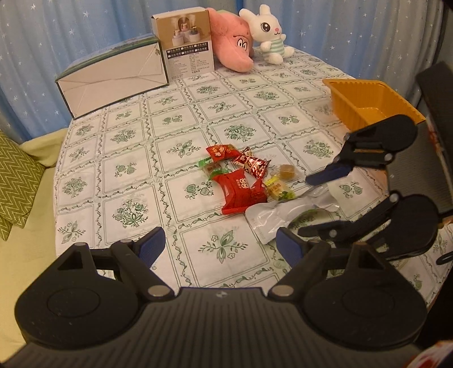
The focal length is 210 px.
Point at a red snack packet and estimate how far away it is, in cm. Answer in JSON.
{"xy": [219, 152], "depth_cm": 31.0}
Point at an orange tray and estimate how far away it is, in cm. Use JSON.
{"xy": [361, 102], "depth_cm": 39.3}
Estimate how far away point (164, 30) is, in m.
0.409
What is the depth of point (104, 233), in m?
0.251
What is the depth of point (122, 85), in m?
0.447
